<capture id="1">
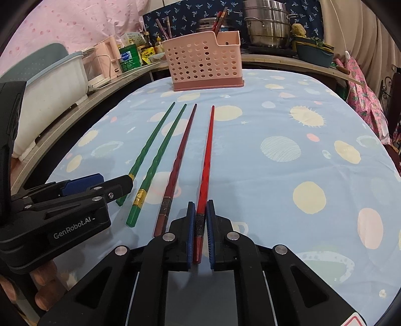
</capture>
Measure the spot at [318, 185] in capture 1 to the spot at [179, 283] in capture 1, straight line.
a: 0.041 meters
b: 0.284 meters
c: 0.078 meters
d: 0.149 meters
d
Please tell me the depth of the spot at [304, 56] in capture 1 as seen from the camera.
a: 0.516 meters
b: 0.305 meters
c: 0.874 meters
a
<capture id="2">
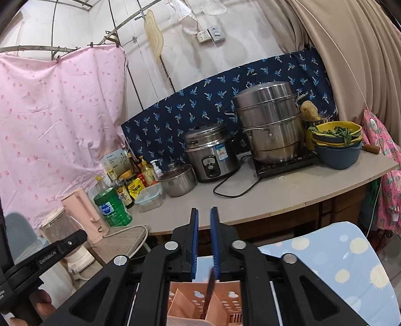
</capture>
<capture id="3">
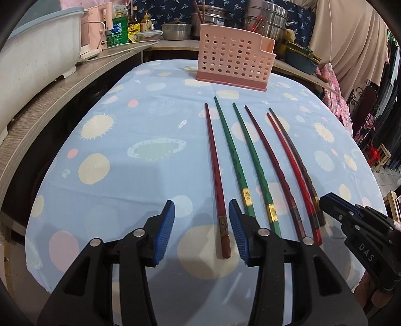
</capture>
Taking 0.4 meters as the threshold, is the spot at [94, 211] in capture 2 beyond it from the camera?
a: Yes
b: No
a
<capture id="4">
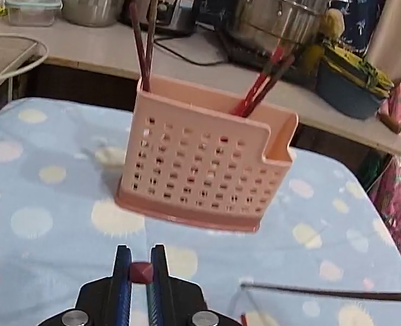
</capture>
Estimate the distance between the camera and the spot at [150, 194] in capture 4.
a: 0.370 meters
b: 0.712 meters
a
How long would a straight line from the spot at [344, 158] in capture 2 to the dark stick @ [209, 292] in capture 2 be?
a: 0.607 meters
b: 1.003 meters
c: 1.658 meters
a
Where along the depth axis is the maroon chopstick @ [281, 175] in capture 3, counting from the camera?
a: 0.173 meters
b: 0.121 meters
a
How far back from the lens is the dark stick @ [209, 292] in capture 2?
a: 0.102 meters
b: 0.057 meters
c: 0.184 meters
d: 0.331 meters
c
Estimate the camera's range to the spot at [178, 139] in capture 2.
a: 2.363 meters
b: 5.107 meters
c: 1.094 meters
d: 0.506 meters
c
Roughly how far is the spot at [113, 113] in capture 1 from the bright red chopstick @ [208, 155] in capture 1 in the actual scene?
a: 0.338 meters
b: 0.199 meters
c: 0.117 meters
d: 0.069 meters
a
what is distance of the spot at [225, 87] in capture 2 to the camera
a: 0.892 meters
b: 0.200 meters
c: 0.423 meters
a
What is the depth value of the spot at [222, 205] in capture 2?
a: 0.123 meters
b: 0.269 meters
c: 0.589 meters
c
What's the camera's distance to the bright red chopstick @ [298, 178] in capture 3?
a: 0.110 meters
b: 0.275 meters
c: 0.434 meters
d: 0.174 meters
d
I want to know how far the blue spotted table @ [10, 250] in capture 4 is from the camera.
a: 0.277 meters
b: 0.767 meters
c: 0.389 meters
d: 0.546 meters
a
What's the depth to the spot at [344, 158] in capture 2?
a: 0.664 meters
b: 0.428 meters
b
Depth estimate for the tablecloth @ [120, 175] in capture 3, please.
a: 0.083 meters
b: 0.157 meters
b
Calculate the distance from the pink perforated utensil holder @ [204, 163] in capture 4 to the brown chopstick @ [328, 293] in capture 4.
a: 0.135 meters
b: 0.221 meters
b
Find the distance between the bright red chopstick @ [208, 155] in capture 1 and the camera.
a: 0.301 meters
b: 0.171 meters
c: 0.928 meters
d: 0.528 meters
b
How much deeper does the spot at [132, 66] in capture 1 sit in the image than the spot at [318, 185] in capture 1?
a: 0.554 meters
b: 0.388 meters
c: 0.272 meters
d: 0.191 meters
a
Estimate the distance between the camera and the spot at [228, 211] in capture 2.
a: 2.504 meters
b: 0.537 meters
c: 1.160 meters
b
